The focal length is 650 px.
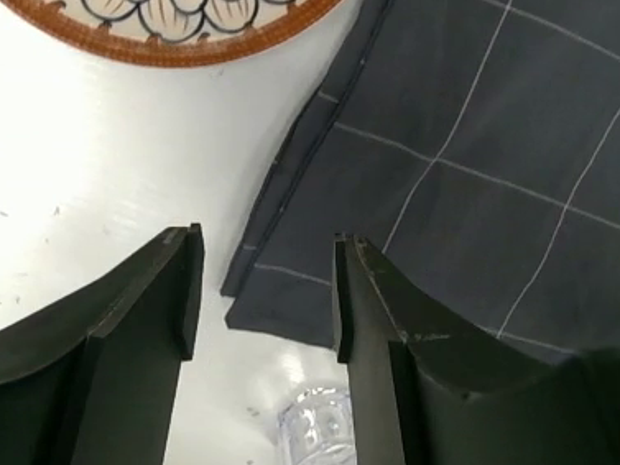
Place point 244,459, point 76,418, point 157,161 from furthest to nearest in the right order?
point 244,459, point 157,161, point 76,418

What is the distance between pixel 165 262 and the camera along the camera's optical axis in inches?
4.79

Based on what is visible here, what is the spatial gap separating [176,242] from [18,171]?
0.22 m

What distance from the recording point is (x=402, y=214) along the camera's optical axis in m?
0.36

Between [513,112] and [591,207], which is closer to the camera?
[513,112]

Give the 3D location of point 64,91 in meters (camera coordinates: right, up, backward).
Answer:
(-0.117, 0.068, -0.300)

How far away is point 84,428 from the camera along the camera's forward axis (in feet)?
0.26

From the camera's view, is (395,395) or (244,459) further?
(244,459)

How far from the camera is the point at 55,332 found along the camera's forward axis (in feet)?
0.28

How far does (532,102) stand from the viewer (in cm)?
34.9

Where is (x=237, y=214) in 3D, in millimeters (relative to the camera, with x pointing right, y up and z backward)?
(-39, 10, -347)

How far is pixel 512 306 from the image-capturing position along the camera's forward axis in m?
0.40

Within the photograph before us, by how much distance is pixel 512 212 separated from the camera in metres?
0.38

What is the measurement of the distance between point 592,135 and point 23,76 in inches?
12.02

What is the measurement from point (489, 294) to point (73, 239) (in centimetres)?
24.2

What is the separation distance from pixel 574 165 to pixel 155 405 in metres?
0.32

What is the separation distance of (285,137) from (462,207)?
0.11 metres

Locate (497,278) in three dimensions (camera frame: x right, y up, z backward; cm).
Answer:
(11.2, -2.7, -39.3)

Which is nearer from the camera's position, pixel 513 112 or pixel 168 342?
pixel 168 342

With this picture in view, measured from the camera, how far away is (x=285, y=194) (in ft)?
1.10

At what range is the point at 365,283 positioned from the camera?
0.363ft

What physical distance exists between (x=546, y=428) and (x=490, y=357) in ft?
0.13

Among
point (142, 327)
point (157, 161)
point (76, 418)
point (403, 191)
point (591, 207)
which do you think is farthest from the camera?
point (591, 207)
